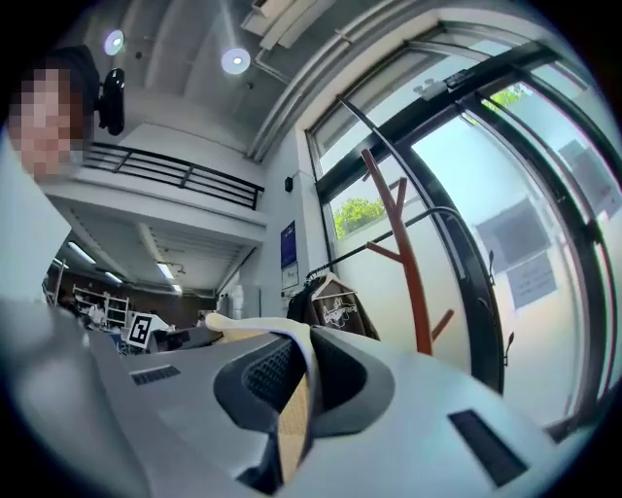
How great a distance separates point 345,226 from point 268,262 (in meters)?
1.066

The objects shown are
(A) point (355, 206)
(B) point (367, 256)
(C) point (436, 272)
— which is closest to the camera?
(C) point (436, 272)

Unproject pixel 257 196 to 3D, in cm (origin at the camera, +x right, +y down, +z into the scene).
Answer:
(-108.1, -110.7, 266.3)

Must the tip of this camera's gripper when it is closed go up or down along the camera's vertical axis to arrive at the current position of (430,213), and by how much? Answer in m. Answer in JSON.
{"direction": "up", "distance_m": 0.225}

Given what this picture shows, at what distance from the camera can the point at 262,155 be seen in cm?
299.4

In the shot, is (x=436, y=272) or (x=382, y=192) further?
(x=436, y=272)

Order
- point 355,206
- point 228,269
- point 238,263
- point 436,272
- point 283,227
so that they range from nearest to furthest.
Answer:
point 436,272
point 355,206
point 283,227
point 238,263
point 228,269

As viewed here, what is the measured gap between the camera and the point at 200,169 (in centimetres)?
205.8

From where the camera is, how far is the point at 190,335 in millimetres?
188

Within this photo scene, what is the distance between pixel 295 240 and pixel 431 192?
46.85 inches

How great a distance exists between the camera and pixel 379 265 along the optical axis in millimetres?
1097

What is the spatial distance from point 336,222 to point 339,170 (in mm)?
575

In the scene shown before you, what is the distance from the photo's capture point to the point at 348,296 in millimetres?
954

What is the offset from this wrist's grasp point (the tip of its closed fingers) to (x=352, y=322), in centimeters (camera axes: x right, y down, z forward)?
(25.9, 38.2, 76.1)

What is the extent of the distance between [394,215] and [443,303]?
802 mm

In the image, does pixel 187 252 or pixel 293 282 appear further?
pixel 187 252

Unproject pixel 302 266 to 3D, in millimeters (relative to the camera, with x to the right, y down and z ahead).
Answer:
(-85, 107, 1266)

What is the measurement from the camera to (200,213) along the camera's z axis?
170.0 centimetres

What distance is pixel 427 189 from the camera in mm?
816

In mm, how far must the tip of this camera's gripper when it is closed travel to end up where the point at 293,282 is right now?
1247

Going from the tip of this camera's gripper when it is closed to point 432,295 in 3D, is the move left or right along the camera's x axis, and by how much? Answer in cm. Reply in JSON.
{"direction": "right", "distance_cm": 76.0}

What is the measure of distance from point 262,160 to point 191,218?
237.2cm

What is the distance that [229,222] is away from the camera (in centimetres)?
195.4

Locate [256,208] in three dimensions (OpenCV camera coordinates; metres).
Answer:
(-1.065, -0.851, 2.611)

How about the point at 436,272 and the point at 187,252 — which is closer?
the point at 436,272

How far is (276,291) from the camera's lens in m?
1.570

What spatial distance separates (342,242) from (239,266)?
249.1cm
